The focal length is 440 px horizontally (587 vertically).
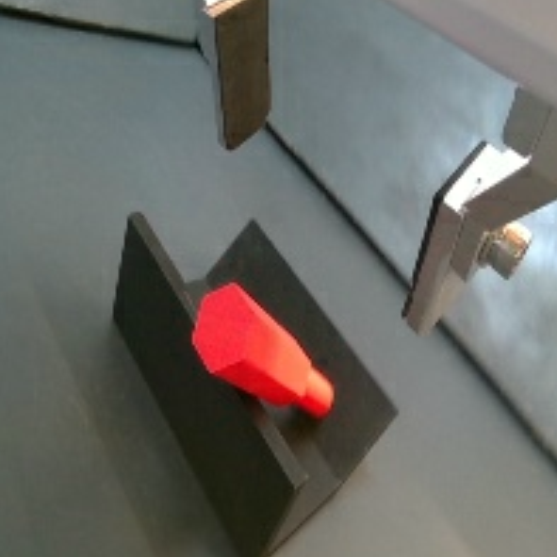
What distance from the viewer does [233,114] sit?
0.156 metres

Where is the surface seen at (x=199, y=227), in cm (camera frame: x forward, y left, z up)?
(30.9, 5.4, 2.6)

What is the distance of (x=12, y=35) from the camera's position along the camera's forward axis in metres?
0.369

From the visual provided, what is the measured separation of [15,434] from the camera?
6.90 inches

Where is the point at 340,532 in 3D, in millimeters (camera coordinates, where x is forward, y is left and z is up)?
(204, -29, -90)

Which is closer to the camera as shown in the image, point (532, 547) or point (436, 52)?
point (532, 547)

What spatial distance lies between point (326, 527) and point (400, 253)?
21.7 centimetres

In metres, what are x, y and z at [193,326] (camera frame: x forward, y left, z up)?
(0.179, 0.034, -0.015)

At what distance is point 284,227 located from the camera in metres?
0.355

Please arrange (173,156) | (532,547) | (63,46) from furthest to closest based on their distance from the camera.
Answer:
(63,46), (173,156), (532,547)

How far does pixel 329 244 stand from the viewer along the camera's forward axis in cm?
36.8

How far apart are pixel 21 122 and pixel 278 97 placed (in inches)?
9.56

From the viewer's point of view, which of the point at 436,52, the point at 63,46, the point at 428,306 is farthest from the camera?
the point at 436,52

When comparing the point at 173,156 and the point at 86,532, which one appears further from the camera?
the point at 173,156

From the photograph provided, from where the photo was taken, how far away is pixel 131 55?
0.438 metres

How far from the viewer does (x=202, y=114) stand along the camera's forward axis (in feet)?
1.380

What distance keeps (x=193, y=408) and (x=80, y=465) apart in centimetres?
4.7

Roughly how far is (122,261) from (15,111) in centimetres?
16.0

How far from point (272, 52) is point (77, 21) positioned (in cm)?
19.1

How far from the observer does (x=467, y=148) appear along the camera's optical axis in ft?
1.280

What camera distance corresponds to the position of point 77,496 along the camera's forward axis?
0.558 ft

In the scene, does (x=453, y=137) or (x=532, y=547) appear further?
(x=453, y=137)

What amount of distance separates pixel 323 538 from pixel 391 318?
167 millimetres
